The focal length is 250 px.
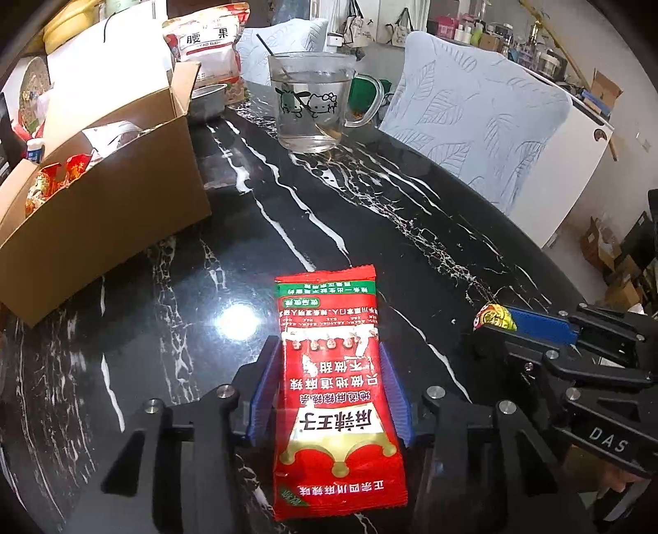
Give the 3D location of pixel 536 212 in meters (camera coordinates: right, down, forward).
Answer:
(0.449, -0.142, 0.393)

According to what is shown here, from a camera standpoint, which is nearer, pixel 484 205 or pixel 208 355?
pixel 208 355

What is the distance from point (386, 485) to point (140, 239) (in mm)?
219

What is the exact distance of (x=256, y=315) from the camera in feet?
0.453

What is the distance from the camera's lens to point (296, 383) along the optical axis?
0.350ft

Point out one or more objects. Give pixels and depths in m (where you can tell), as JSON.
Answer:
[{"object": "glass mug", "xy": [313, 103]}, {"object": "red packet", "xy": [335, 394], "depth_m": 0.104}, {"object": "open cardboard box", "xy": [123, 197], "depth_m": 0.121}]

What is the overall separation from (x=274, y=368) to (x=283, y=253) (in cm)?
8.6

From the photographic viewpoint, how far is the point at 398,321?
0.459ft

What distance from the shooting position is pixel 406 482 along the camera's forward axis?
0.081 metres

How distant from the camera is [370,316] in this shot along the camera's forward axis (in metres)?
0.127

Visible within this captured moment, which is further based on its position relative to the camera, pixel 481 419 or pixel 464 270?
pixel 464 270

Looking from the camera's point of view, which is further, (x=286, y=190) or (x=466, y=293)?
(x=286, y=190)

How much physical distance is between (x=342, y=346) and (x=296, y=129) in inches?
8.31

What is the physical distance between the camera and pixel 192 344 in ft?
0.409

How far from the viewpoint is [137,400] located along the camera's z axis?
101 mm

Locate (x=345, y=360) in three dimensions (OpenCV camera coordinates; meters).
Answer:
(0.008, 0.038, 0.113)

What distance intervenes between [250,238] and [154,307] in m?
0.083

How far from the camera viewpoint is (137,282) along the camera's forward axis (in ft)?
0.476
